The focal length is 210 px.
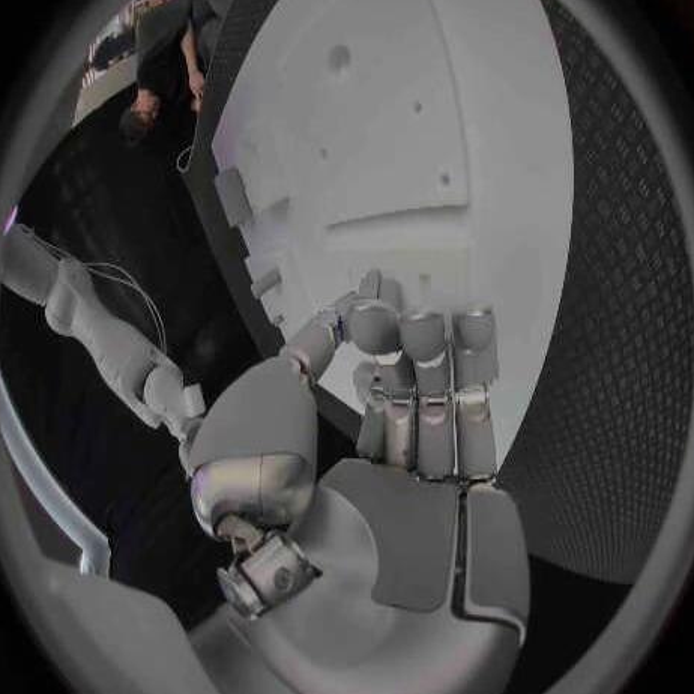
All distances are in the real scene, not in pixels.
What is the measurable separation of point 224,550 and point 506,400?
1018mm

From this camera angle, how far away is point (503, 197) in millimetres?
69

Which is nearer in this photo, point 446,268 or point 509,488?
point 446,268

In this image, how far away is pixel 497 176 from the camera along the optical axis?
2.59 inches

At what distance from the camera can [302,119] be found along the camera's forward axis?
0.11 metres

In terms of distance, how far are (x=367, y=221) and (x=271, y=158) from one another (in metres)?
0.11

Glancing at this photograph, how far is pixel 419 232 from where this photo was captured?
0.358 ft

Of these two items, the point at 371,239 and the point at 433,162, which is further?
the point at 371,239

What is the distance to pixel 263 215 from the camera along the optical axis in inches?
8.43

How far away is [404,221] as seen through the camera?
4.42 inches

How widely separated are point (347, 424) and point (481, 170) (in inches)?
15.31

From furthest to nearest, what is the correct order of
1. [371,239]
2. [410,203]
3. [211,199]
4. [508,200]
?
[211,199] > [371,239] > [410,203] > [508,200]

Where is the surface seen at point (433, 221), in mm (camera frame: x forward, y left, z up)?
(100, -48, 56)

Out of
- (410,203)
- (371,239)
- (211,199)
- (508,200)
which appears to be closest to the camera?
(508,200)

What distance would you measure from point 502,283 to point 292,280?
198 millimetres

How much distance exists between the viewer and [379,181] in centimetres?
10.1

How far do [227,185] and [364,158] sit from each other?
0.603 feet

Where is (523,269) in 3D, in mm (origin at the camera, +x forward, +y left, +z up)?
(78, -90, 31)

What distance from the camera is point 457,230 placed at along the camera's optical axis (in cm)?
9.4

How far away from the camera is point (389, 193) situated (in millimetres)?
101

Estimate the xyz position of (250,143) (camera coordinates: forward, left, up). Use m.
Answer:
(0.137, 0.088, 0.147)

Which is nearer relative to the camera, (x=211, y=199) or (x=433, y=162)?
(x=433, y=162)

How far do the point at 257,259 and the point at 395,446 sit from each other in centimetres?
26.7
